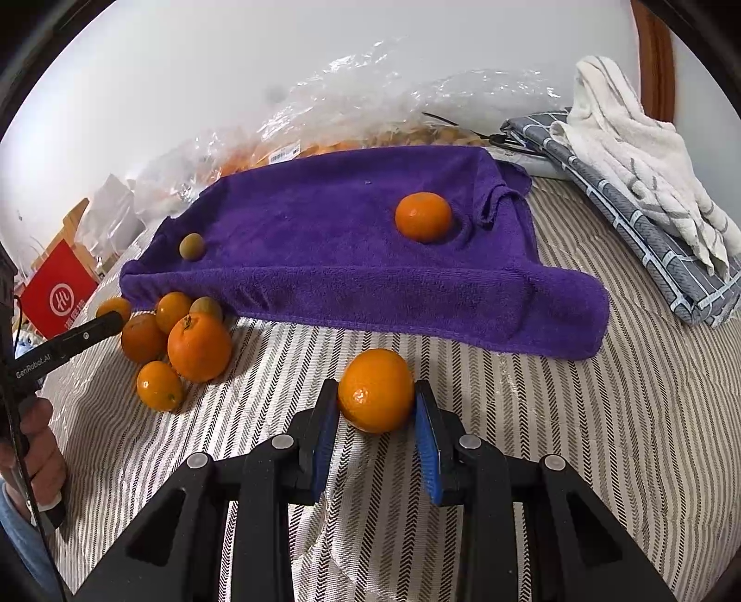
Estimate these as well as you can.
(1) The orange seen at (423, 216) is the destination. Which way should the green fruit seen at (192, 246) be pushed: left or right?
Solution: Right.
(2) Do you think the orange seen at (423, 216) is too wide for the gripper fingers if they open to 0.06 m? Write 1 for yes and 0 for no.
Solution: 0
